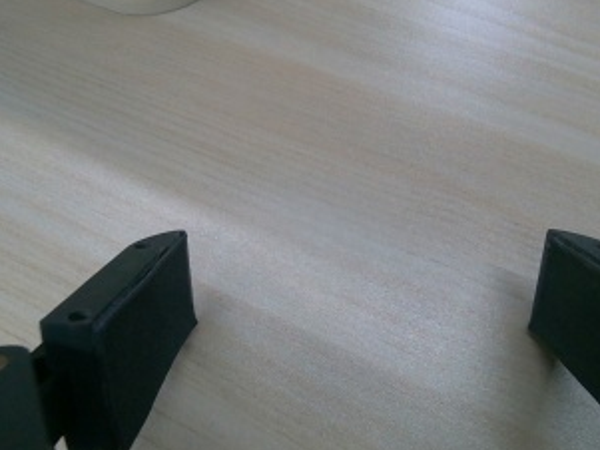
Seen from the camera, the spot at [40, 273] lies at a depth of 11.5 cm.
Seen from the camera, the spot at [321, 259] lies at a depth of 11.2 cm.
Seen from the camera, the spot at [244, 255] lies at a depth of 11.3 cm.
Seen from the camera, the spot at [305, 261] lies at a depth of 11.2 cm.
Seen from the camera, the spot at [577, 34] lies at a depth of 14.0 cm.
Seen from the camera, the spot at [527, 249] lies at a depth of 10.9 cm.
